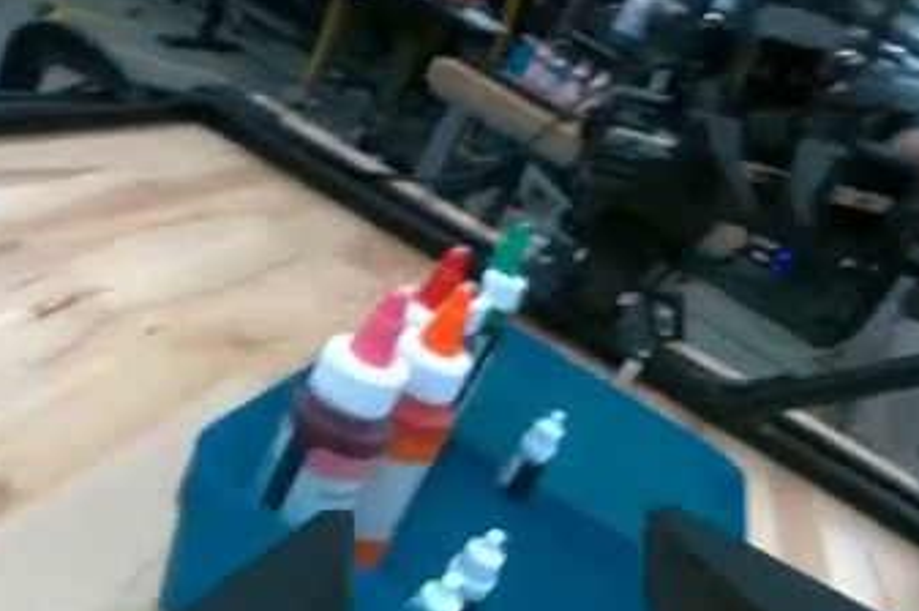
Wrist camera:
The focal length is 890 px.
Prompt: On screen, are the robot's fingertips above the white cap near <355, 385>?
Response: no

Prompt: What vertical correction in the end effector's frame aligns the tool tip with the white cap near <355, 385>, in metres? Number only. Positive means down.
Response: 0.033

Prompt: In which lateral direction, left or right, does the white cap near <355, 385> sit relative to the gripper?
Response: left

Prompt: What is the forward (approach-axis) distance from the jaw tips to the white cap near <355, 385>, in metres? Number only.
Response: 0.157

